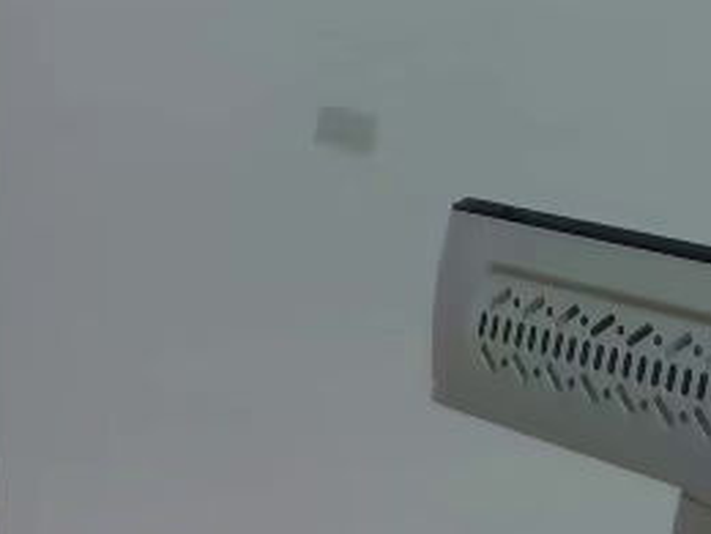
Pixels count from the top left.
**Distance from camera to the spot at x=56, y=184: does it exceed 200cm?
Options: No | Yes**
No

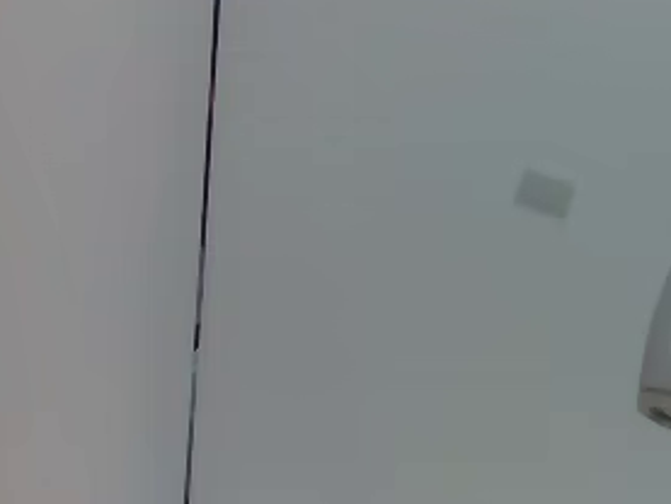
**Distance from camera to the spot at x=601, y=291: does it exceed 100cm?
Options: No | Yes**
No

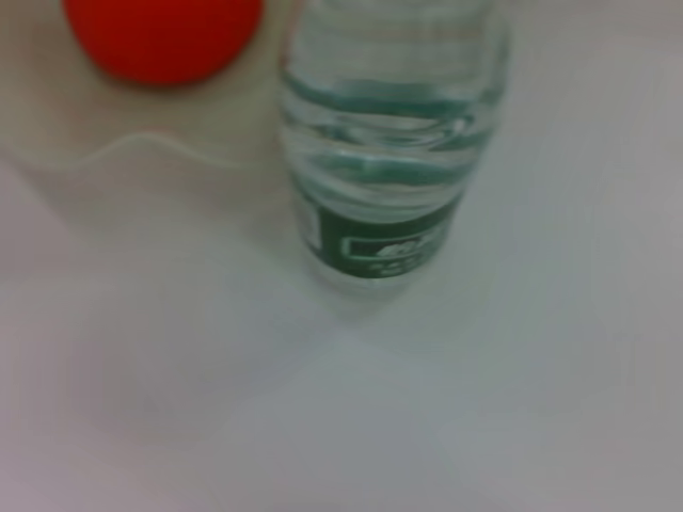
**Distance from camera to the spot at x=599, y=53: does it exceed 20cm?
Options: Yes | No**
Yes

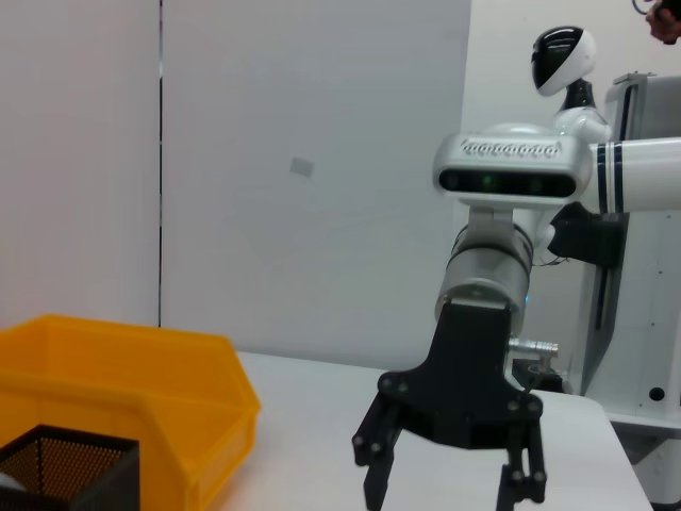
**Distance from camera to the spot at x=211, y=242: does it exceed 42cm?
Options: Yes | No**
Yes

